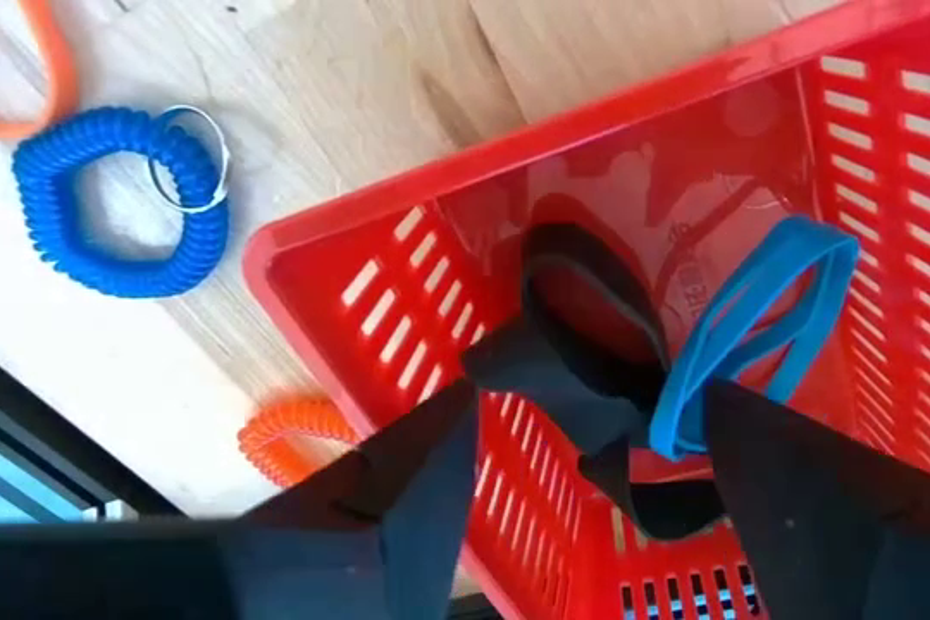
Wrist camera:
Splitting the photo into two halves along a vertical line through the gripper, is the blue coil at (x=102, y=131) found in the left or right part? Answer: Left.
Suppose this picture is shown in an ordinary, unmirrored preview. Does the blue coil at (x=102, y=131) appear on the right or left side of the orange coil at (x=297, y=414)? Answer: Left.
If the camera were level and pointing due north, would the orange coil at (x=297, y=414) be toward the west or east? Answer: West.
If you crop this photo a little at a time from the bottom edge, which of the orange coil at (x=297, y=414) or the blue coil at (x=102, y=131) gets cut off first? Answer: The orange coil.
